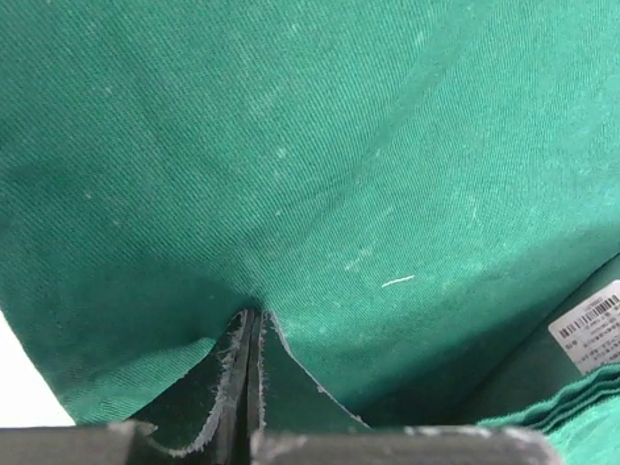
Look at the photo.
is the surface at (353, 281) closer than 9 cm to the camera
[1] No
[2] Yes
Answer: 1
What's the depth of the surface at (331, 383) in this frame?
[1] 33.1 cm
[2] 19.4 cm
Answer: 2
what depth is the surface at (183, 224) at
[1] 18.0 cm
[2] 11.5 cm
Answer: 2
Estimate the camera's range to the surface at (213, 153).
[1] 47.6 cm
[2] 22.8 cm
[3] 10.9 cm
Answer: 3
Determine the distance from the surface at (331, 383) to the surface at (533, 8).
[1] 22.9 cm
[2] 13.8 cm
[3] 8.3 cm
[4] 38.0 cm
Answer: 2
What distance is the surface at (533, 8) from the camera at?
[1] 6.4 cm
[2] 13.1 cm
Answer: 2
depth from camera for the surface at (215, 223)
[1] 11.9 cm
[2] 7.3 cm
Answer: 1
